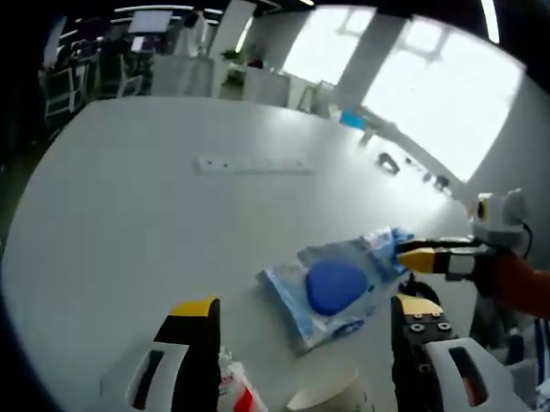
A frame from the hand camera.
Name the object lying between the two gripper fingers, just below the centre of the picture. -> It is a blue and clear plastic packet with a dark blue rounded patch on it.
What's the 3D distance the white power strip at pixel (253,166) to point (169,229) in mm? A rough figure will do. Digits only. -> 245
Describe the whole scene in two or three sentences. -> A gripper with yellow-tipped fingers is held over a large pale table in a bright indoor room with big windows. Several items lie on the table, and another robot arm reaches in from the right. Chairs and other furniture can be seen in the background.
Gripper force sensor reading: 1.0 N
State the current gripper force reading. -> 1.0 N
